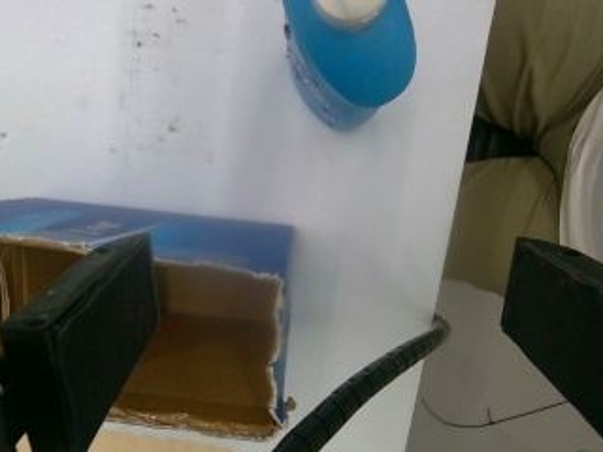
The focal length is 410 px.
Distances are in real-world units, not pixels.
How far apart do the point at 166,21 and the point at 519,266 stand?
37.5 cm

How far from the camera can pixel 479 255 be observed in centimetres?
51.8

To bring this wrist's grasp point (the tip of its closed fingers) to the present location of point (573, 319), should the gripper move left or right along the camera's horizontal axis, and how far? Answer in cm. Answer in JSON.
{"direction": "right", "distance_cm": 4.6}

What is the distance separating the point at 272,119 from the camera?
0.38 metres

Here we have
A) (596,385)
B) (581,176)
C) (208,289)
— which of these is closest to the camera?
(596,385)

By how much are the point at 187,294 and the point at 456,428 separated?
108.3cm

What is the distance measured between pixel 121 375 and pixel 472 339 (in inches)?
45.76

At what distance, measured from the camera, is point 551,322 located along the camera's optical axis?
0.09 m

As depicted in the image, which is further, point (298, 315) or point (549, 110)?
point (549, 110)

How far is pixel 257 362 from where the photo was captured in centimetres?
29.7

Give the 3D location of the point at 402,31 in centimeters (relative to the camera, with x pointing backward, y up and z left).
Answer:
(-20.0, 9.5, -4.9)

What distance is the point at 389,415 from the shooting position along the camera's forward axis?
411 mm

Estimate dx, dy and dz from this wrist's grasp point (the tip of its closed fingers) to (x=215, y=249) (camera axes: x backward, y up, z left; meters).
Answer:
(-0.142, -0.007, 0.060)

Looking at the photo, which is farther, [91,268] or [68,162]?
[68,162]

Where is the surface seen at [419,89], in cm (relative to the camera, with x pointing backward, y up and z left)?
(-37.6, 12.4, -10.7)

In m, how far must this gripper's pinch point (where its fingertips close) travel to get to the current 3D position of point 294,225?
0.28

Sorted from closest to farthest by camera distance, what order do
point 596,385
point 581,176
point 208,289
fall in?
point 596,385 → point 208,289 → point 581,176

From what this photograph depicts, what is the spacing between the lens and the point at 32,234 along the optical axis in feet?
0.73

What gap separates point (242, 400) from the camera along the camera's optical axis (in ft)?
0.82

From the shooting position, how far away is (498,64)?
0.51 metres

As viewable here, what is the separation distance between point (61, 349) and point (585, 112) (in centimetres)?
57.0

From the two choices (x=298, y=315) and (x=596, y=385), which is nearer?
(x=596, y=385)

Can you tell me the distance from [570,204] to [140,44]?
0.48 m

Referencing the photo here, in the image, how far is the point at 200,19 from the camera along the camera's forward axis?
0.37 meters

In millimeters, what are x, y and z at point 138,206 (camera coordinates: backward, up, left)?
(-387, 19, 157)

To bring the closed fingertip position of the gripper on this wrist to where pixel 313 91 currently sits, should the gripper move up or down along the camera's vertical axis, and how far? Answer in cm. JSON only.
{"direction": "up", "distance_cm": 10.1}

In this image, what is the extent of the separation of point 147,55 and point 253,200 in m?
0.16
